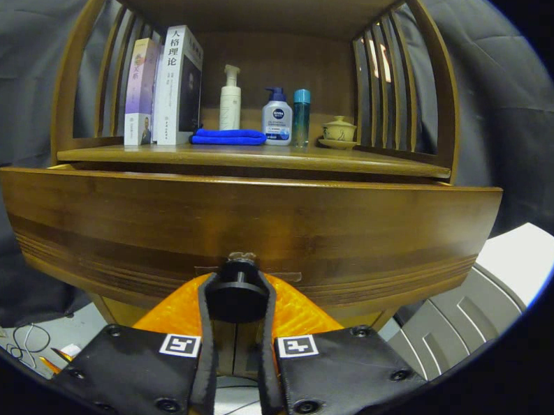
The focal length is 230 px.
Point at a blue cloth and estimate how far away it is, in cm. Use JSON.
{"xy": [232, 137], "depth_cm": 40.0}
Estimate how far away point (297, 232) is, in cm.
13.9
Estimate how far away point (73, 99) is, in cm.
24.5
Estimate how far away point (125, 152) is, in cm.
24.1
